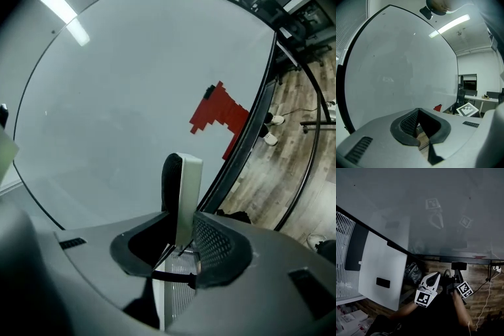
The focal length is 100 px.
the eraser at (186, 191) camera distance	0.094 m
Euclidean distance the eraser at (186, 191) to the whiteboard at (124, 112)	0.160 m
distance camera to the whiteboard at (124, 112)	0.152 m
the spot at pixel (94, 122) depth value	0.157 m
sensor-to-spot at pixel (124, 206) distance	0.191 m
